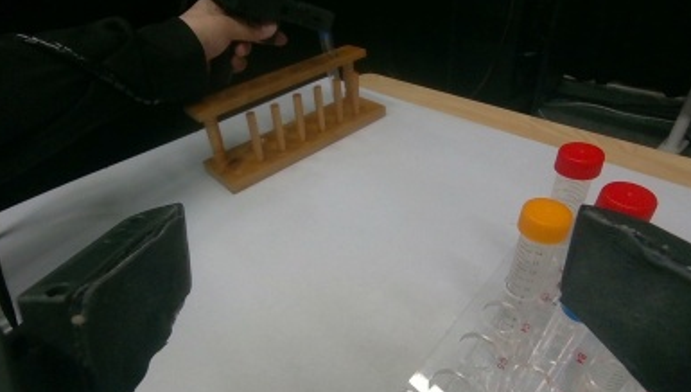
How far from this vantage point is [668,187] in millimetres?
368

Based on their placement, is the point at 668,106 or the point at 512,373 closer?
the point at 512,373

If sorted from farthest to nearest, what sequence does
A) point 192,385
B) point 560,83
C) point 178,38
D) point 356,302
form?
1. point 560,83
2. point 178,38
3. point 356,302
4. point 192,385

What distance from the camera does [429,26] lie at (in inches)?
60.25

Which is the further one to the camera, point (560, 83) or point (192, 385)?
point (560, 83)

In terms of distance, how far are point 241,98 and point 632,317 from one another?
0.394 metres

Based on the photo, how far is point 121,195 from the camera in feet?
1.410

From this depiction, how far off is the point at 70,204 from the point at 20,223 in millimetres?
49

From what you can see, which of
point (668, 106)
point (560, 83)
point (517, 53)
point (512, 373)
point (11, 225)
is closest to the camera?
point (512, 373)

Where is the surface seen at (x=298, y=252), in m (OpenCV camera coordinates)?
(-0.041, 0.049, 0.337)

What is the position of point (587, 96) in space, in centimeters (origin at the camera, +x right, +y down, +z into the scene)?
(115.9, -47.8, 189.1)

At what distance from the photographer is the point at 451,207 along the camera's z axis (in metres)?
0.371

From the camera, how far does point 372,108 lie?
0.521m

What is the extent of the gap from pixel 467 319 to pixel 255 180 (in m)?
0.292

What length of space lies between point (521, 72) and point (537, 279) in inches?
63.11

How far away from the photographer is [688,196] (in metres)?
0.357

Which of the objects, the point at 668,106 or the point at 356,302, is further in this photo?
the point at 668,106

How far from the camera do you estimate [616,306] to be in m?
0.075

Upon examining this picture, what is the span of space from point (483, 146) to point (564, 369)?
1.047 ft

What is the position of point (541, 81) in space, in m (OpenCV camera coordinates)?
(0.773, -0.451, 1.560)

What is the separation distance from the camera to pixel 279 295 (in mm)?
302

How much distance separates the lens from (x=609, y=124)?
1.662 metres

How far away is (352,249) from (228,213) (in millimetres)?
137
